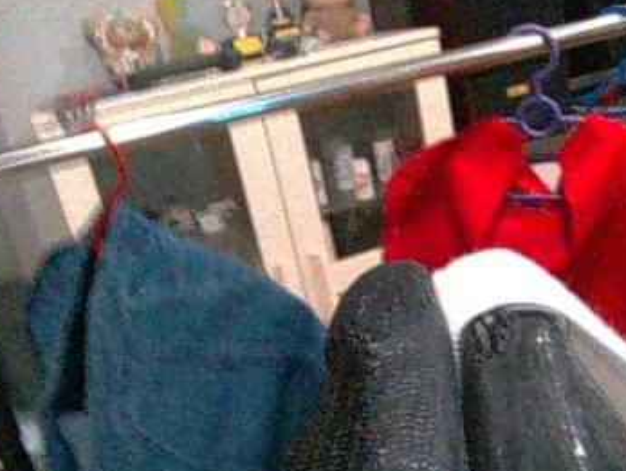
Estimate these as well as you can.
How much is the distance from point <340, 166> to point <352, 305>, in millimetres?
Roughly 1303 millimetres.
distance from camera to point <340, 166>, in millimetres?
Roughly 1379 millimetres.
depth from camera for point <352, 305>
[millimetres]
Roughly 84 millimetres.
